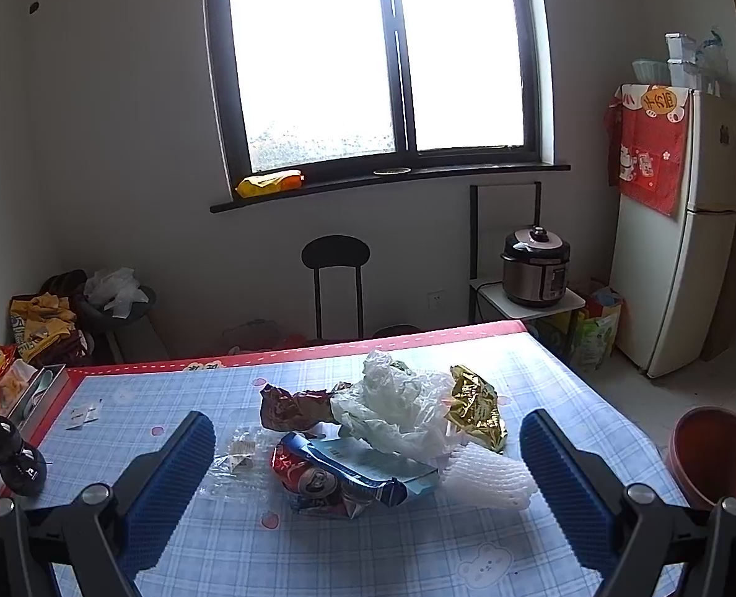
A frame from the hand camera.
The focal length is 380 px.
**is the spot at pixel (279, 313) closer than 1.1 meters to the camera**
No.

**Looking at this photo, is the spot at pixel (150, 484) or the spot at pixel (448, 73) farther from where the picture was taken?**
spot at pixel (448, 73)

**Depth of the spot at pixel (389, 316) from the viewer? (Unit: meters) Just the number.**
1.70

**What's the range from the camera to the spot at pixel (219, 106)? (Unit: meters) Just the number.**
1.25

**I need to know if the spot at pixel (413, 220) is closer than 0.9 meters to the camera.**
No.

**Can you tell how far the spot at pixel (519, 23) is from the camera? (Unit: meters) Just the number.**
1.35

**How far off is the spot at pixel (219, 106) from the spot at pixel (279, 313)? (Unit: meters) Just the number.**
0.89

